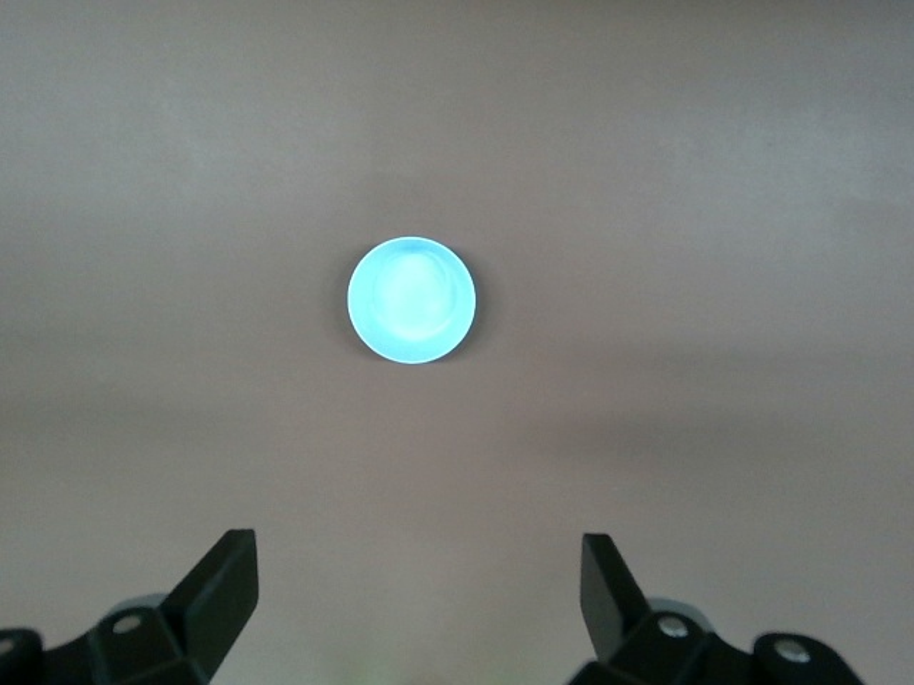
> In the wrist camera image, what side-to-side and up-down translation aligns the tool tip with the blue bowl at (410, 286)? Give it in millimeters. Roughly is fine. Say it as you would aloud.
Left by thirty-six millimetres; up by seventy-two millimetres.
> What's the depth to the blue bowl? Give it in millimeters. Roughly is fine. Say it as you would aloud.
Five hundred fifty-five millimetres.
